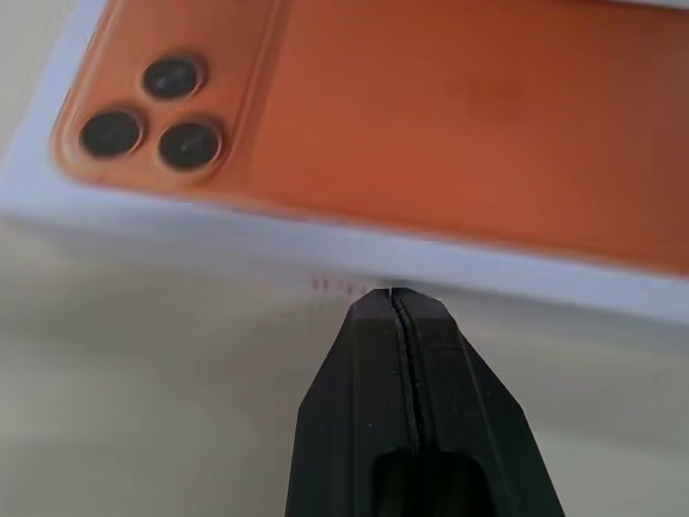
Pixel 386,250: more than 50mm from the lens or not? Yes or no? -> yes
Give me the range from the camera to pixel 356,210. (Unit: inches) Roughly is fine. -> I'd say 4in.
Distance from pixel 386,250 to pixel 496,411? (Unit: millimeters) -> They're about 37mm apart.
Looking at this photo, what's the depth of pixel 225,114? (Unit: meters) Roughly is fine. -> I'd say 0.10m.
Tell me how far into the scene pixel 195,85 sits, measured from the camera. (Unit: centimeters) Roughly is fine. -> It's about 10cm away.
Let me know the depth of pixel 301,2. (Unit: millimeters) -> The depth is 107mm.
